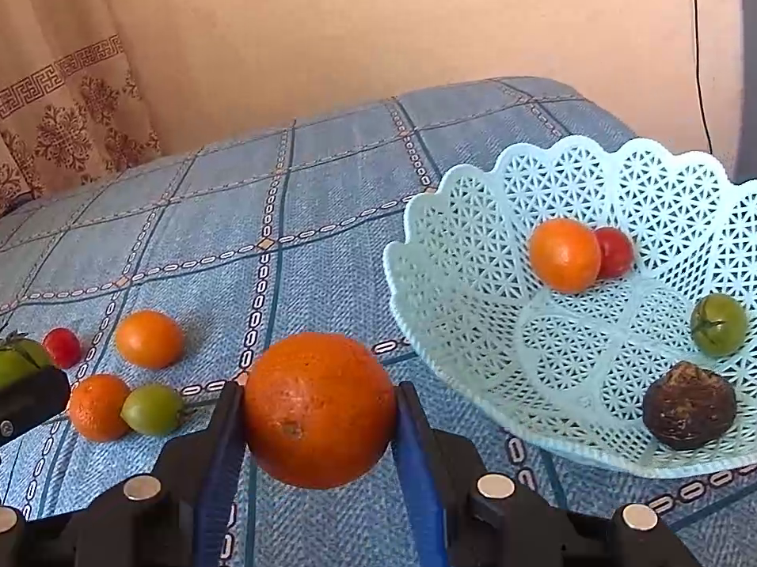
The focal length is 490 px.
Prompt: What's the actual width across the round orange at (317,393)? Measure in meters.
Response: 0.035 meters

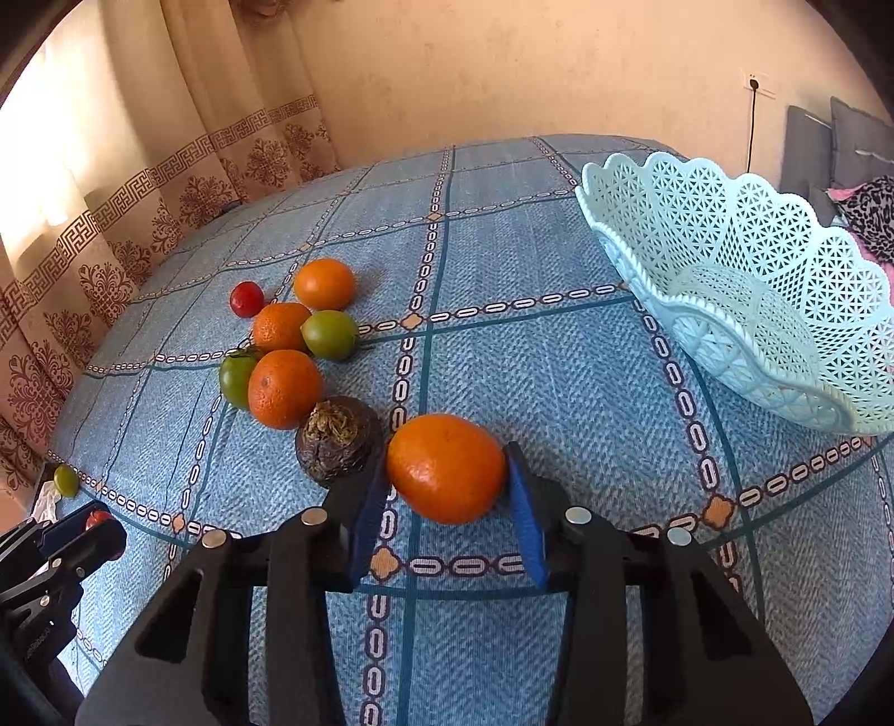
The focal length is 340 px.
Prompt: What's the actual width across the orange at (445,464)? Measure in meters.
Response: 0.040 meters

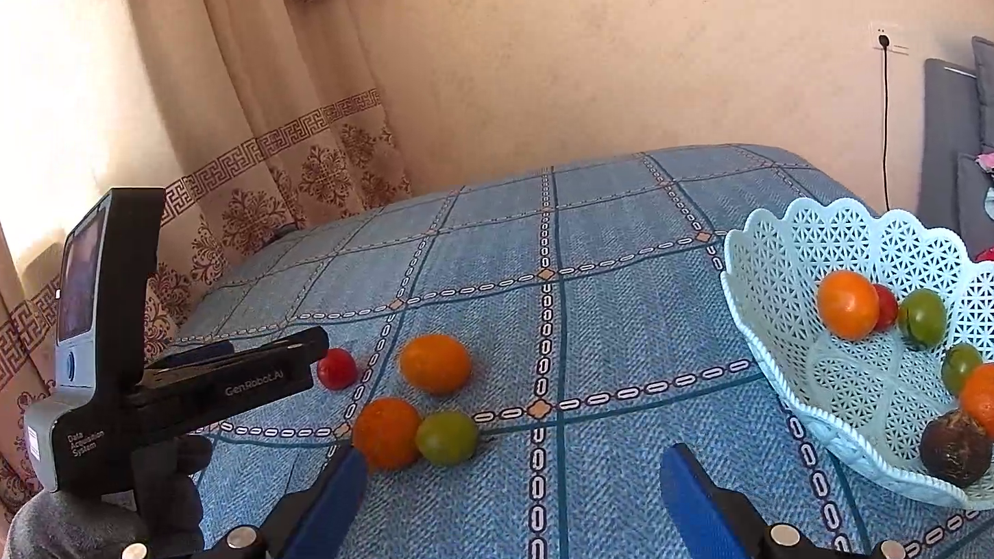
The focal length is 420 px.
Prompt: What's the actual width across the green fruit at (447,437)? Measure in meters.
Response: 0.031 meters

